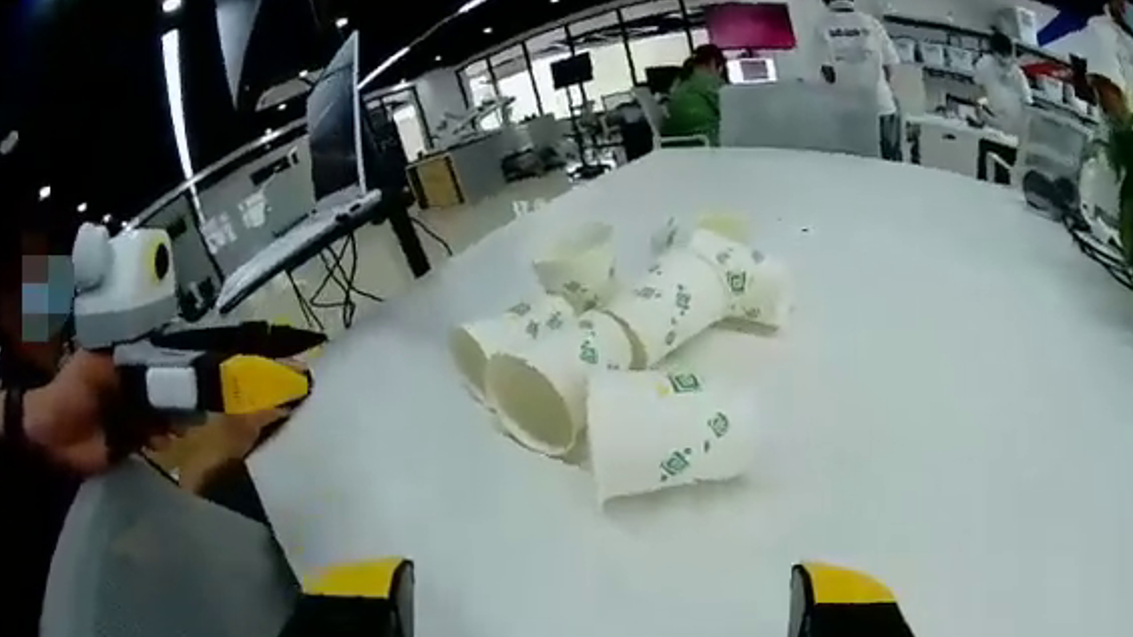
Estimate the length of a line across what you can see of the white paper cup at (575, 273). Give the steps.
Real span ≈ 6.2 cm
Opposite edges: (547, 291), (614, 250)
Span in pixels = √((614 - 547)² + (291 - 250)²) = 79 px
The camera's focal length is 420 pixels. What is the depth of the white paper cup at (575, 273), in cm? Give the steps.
Distance = focal length · real span / span in pixels = 420 · 6.2 / 79 = 33.0 cm
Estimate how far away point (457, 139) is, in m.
4.420
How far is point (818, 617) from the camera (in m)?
0.072
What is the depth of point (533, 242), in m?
0.621
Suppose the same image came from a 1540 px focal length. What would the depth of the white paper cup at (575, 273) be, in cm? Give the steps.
Distance = focal length · real span / span in pixels = 1540 · 6.2 / 79 = 120.9 cm
